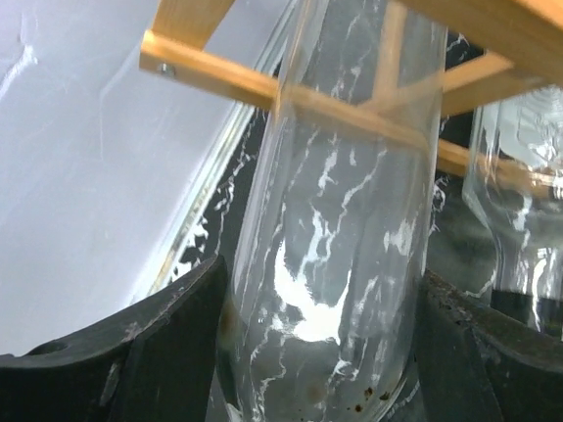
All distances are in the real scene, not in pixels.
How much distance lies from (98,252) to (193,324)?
0.849 feet

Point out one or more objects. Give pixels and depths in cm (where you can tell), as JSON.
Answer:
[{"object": "black cap", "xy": [550, 316], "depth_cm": 15.7}, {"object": "clear glass wine bottle", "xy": [336, 227]}]

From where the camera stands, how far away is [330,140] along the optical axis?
12.2cm

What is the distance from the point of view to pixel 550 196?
0.501ft

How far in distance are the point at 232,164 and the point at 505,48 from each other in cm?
25.2

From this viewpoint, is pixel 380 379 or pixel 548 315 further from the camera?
pixel 548 315

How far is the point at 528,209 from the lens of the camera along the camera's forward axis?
6.25 inches

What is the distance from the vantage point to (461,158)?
0.674 ft

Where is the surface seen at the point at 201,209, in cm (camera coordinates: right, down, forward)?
(-6.3, -0.1, 34.4)

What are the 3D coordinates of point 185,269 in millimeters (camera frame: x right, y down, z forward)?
(-74, 46, 340)

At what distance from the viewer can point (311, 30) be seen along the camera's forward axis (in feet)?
0.447

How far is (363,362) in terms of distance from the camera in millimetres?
109

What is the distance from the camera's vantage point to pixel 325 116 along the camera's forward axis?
12.5 centimetres

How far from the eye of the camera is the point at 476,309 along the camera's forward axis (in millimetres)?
96

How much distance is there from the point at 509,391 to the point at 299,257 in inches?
2.39

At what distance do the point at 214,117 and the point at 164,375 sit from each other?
11.12 inches

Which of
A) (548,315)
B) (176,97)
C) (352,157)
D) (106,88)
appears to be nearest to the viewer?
(352,157)

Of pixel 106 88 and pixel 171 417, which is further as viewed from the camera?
pixel 106 88
